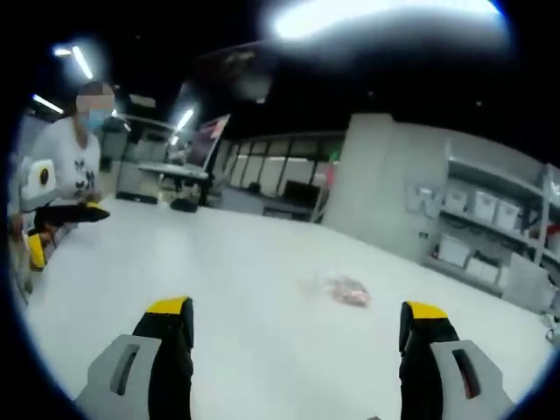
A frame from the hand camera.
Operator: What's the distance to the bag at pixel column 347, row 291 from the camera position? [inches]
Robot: 11.4
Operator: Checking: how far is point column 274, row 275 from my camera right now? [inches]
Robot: 12.6
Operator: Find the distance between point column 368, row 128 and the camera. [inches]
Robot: 138.8
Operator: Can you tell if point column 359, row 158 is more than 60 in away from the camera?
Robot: yes
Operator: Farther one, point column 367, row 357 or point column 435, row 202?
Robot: point column 435, row 202
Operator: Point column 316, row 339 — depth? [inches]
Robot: 6.9
